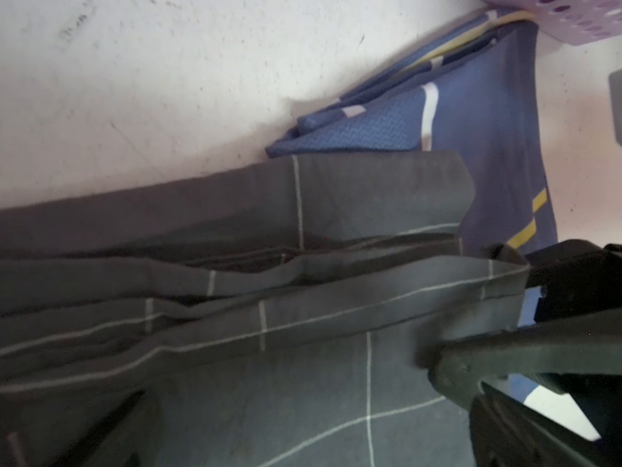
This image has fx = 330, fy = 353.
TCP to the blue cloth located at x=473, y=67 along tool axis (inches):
4.2
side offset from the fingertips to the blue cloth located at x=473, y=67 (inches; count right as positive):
3.0
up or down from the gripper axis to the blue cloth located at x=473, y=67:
up
